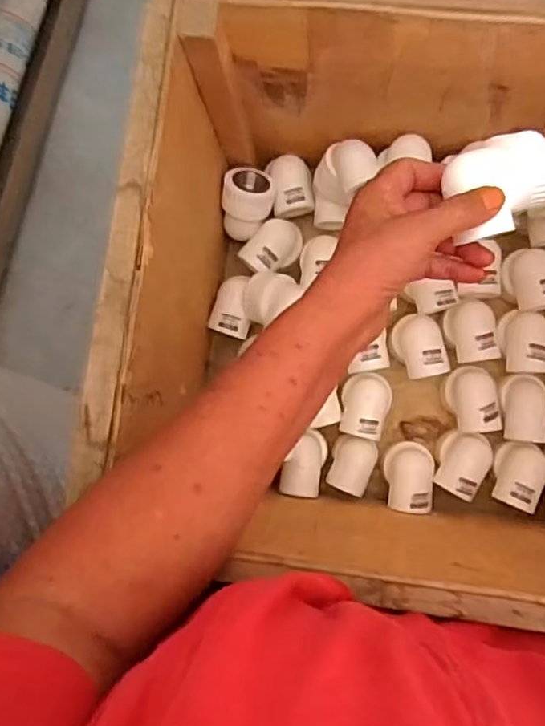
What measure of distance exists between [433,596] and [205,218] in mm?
319

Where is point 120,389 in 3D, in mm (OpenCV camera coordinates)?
(-85, 15, 337)

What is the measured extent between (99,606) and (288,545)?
12.1cm

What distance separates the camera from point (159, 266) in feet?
1.19

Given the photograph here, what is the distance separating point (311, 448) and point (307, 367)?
221mm

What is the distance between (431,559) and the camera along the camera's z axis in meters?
0.35

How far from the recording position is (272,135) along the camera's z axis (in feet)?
1.61

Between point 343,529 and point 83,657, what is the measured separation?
0.21 m

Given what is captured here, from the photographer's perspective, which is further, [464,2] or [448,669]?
[464,2]

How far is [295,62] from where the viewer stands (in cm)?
38.9

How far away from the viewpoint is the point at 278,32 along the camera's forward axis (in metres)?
0.36

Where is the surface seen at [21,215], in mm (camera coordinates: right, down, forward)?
(-556, -327, 1328)

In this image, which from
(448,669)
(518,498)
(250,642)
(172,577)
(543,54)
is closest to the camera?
(250,642)

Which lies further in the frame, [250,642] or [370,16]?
[370,16]

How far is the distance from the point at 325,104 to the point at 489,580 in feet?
1.11

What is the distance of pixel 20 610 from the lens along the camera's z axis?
256 millimetres

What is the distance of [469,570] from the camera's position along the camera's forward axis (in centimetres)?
33.9

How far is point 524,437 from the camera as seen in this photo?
513mm

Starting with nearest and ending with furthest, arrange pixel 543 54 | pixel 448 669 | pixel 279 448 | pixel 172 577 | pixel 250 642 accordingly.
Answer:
1. pixel 250 642
2. pixel 448 669
3. pixel 172 577
4. pixel 279 448
5. pixel 543 54

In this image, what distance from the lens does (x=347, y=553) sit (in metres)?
0.35

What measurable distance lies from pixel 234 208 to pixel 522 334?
26.5 centimetres

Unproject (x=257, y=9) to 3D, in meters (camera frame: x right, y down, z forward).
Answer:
(-0.009, -0.199, 0.337)

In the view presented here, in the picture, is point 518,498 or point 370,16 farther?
point 518,498
